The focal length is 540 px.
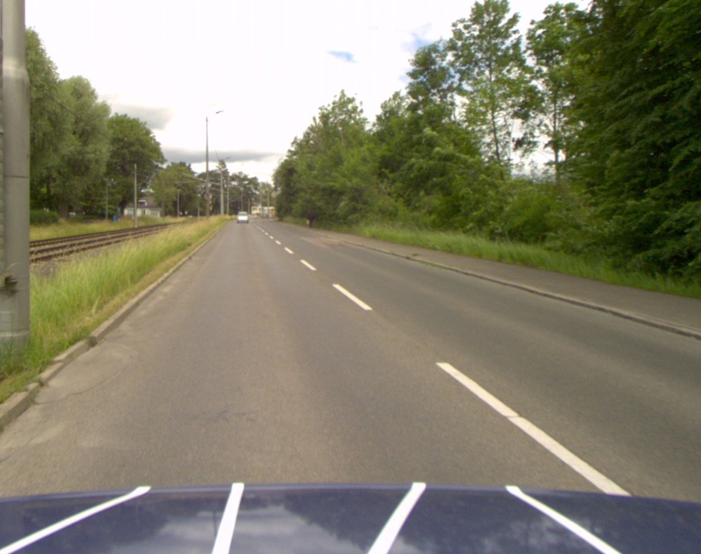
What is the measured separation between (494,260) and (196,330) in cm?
1193

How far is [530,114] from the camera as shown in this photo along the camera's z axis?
2641 cm

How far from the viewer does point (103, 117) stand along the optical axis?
5815cm

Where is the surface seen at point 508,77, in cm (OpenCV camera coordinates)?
(721, -965, 2705)

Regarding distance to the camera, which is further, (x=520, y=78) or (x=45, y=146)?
(x=45, y=146)

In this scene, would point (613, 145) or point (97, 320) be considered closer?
point (97, 320)

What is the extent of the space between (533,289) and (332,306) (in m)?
4.77

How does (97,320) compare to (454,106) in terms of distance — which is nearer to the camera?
(97,320)

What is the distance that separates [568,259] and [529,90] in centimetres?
1355

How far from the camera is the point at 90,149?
56284mm

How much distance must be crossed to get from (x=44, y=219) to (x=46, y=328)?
50.2 m

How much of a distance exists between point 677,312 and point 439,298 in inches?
139

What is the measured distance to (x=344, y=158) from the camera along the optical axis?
138 ft

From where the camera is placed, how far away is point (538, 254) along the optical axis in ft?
62.4

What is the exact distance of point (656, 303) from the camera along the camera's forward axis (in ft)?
34.5

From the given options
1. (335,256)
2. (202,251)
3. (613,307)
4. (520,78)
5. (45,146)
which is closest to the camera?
(613,307)

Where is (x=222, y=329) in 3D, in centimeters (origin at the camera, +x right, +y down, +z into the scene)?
(-190, 75, 753)

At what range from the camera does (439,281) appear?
44.3 ft

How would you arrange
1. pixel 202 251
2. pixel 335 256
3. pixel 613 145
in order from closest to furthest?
1. pixel 613 145
2. pixel 335 256
3. pixel 202 251

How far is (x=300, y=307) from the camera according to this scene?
945 centimetres

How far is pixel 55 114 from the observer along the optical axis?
39410 millimetres

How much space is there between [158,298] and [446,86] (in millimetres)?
21890

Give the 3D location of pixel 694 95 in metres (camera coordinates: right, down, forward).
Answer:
(6.76, -3.78, 12.32)
